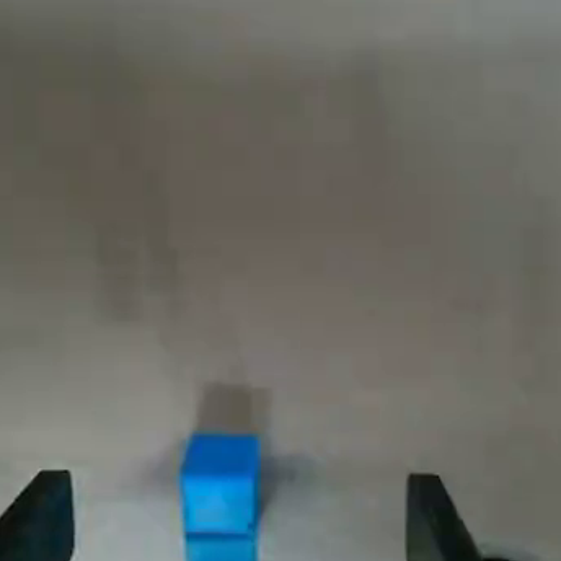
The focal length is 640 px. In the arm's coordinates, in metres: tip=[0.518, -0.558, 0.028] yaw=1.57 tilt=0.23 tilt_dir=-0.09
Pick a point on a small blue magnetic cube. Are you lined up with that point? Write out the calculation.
Small blue magnetic cube: pixel (220, 462)
Where the gripper would land: (252, 418)
Error right in the image ≈ -0.008 m
Error up in the image ≈ -0.005 m
Image right, in the arm's axes = (cos(yaw), sin(yaw)) = (cos(1.57), sin(1.57)) = (0.001, 1.000)
Image up, in the arm's axes = (-sin(yaw), cos(yaw)) = (-1.000, 0.001)
Move = error right * image right + error up * image up = -0.008 * (0.001, 1.000) + (-0.005) * (-1.000, 0.001) = (0.005, -0.008) m
New position = tip + move = (0.518, -0.558) + (0.005, -0.008) = (0.523, -0.566) m
Distance to move = sqrt(0.005^2 + (-0.008)^2) = 0.009 m
Lined up (within 0.02 m)? 0.009 < 0.02, so yes
